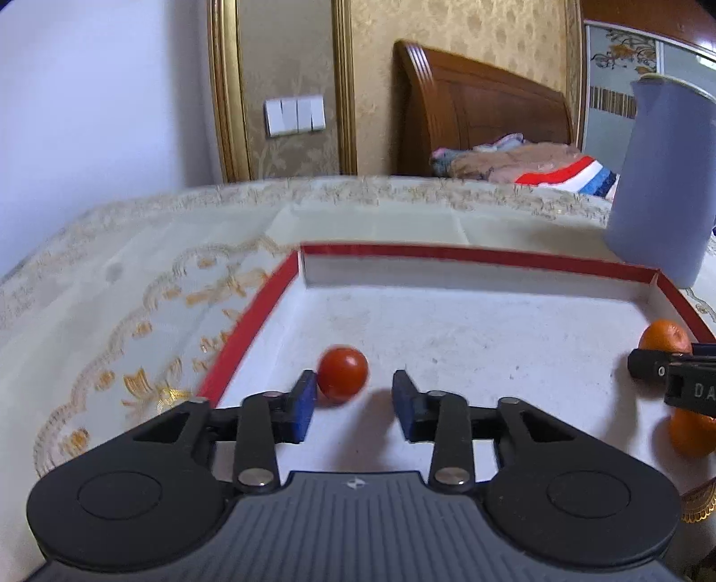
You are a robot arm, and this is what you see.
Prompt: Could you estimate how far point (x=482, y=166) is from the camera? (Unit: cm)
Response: 91.2 cm

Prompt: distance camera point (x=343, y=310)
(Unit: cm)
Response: 22.9 cm

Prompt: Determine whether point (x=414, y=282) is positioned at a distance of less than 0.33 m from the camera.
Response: yes

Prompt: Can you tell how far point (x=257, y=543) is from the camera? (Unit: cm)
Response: 4.2 cm

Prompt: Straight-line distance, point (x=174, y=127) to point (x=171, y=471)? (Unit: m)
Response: 0.869 m

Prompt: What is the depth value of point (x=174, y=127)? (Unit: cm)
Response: 66.8 cm

